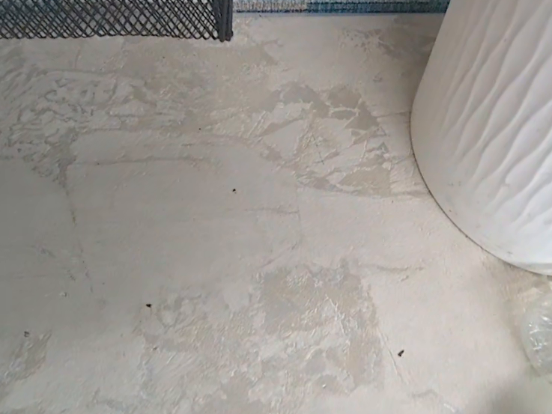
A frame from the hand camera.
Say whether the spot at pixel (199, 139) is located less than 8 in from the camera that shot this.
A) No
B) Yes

A

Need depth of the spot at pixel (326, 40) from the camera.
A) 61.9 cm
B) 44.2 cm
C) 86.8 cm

B

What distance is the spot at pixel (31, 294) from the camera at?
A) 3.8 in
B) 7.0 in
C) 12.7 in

C

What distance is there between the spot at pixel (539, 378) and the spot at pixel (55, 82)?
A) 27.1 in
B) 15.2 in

B

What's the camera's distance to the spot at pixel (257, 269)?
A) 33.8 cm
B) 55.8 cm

A

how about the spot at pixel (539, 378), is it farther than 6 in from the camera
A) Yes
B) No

A

